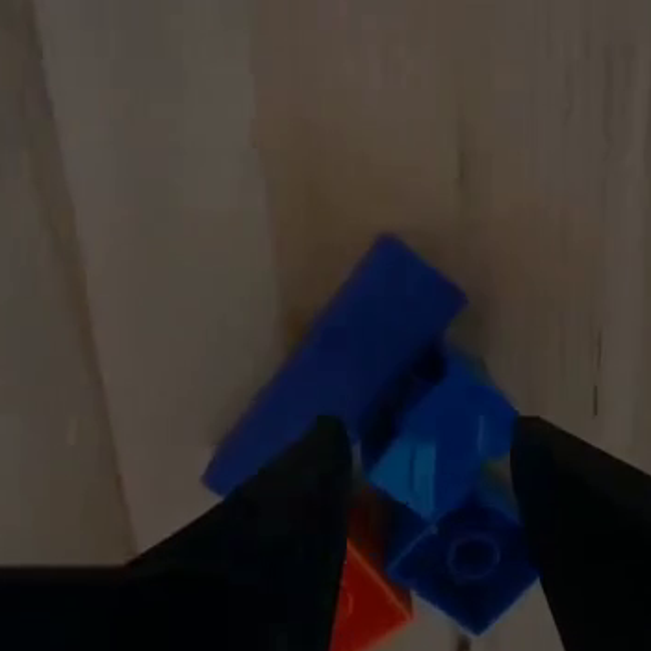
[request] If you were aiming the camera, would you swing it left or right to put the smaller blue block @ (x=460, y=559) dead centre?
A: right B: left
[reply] A
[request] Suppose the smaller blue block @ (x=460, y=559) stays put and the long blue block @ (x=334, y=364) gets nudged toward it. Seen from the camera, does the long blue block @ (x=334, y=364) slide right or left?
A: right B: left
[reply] A
